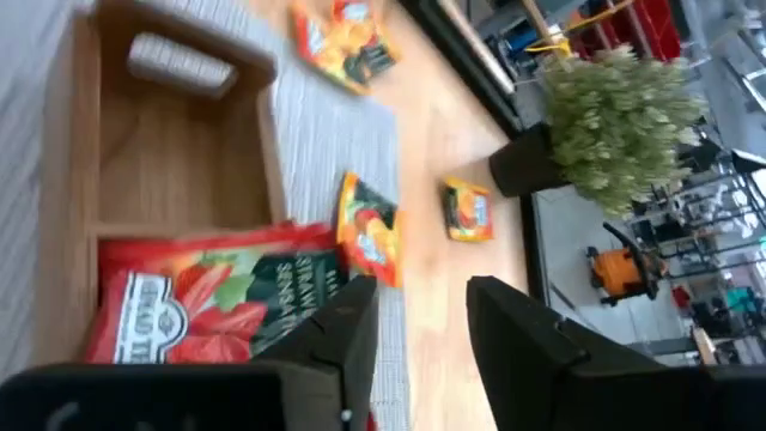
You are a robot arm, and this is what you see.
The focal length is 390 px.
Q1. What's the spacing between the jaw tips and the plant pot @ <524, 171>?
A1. approx 40.1 cm

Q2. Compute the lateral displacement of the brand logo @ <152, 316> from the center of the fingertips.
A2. About 7.8 cm to the left, I think.

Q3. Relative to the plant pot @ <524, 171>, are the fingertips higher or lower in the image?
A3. The fingertips are lower in the image.

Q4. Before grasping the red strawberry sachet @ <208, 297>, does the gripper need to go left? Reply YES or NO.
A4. YES

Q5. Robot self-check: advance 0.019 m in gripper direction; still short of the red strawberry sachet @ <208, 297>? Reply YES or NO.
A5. NO

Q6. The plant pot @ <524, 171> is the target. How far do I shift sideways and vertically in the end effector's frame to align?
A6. Go 15.5 cm to the right and 5.6 cm down.

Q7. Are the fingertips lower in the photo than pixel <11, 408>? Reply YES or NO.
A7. NO.

